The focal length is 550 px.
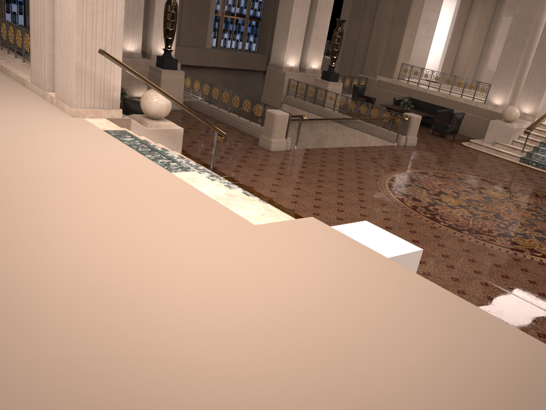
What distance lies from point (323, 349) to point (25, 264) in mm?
2136

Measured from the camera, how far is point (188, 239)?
15.3 feet

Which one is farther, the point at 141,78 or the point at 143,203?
the point at 141,78

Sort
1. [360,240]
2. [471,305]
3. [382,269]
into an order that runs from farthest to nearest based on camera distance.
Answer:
[360,240]
[382,269]
[471,305]

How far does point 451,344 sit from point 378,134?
12.5 metres

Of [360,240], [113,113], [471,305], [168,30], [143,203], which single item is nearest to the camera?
[471,305]

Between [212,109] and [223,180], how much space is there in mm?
7122

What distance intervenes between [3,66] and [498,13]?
20292 mm

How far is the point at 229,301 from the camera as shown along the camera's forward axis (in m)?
3.79

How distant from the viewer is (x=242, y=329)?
3.47 m

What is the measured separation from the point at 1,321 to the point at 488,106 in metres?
17.7

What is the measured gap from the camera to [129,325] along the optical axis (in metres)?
3.30

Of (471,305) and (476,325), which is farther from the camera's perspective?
(471,305)

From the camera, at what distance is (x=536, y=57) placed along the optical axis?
1696cm

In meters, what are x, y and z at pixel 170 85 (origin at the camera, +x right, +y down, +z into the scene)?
(-2.59, -2.99, 14.27)

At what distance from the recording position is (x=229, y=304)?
3.75m

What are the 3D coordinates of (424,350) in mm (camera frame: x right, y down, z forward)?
(1012, 972, 3597)

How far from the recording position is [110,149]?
679cm

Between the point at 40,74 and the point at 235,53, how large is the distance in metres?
16.9

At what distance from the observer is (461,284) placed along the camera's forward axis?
7153 millimetres

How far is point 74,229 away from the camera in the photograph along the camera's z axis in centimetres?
448

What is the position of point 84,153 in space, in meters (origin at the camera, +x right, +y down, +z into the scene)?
(-2.17, -0.59, 6.45)

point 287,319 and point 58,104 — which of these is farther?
point 58,104
